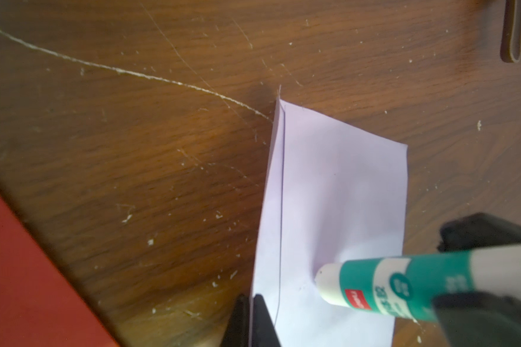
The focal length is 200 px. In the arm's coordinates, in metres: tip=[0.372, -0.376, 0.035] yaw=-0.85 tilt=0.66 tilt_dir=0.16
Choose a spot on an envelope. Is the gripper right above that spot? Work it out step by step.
Envelope: pixel (331, 192)
Spot straight below the gripper: (239, 288)
Offset right in the image: about 0.058 m
Offset up in the image: about 0.048 m
Image right, in the arm's axes = (cos(yaw), sin(yaw)) = (cos(-0.85), sin(-0.85)) = (0.660, -0.751)
Image up, in the arm's axes = (-sin(yaw), cos(yaw)) = (0.751, 0.660)
Move = offset right * image right + offset up * image up = 0.058 * (0.660, -0.751) + 0.048 * (0.751, 0.660) = (0.074, -0.012) m
Goal = tip + move = (0.372, -0.376) + (0.074, -0.012) = (0.446, -0.388) m
Distance to move = sqrt(0.074^2 + (-0.012)^2) = 0.075 m
Lined up (within 0.02 m)? 0.075 >= 0.02, so no
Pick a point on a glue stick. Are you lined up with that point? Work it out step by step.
Glue stick: pixel (392, 287)
Spot straight below the gripper: (239, 288)
Offset right in the image: about 0.047 m
Offset up in the image: about 0.011 m
Image right, in the arm's axes = (cos(yaw), sin(yaw)) = (cos(-0.85), sin(-0.85)) = (0.660, -0.751)
Image up, in the arm's axes = (-sin(yaw), cos(yaw)) = (0.751, 0.660)
Move = offset right * image right + offset up * image up = 0.047 * (0.660, -0.751) + 0.011 * (0.751, 0.660) = (0.039, -0.028) m
Goal = tip + move = (0.372, -0.376) + (0.039, -0.028) = (0.411, -0.404) m
Distance to move = sqrt(0.039^2 + (-0.028)^2) = 0.048 m
Lined up (within 0.02 m)? 0.048 >= 0.02, so no
